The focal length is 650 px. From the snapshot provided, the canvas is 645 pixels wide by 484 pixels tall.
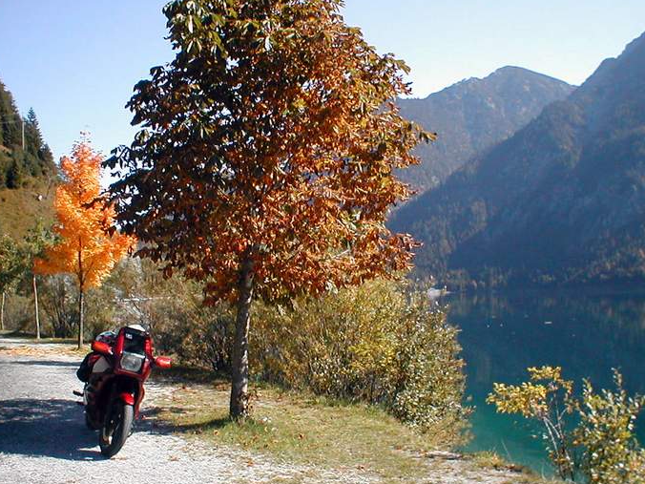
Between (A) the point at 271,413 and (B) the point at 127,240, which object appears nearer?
(A) the point at 271,413

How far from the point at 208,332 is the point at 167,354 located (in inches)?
135

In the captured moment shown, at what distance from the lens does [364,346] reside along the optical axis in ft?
46.2

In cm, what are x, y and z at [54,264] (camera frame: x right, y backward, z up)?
(-901, -2180, -77)

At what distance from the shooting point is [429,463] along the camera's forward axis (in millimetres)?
7647

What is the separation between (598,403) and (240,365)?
5.06m

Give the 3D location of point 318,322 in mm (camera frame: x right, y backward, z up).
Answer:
(-100, -14991, -1858)

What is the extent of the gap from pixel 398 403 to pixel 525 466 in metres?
7.20

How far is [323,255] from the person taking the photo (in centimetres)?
965

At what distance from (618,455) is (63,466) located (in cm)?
661

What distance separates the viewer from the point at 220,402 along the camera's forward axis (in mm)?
11517

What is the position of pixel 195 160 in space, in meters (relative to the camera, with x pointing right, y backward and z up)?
(-1.67, -8.48, 1.06)

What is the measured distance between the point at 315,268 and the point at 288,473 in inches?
121

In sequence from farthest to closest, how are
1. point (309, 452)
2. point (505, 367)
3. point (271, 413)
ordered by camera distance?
point (505, 367) → point (271, 413) → point (309, 452)

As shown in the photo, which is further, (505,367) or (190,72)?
(505,367)

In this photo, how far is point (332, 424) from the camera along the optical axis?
10035 millimetres

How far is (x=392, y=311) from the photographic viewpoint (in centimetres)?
1558

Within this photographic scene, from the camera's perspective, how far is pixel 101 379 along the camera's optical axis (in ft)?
25.4

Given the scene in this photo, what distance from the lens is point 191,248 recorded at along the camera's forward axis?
8.75 metres

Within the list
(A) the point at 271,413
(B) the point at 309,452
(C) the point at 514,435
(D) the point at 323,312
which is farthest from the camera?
(C) the point at 514,435

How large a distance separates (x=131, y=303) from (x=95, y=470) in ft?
57.8

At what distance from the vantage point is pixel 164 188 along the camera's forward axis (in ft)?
28.1
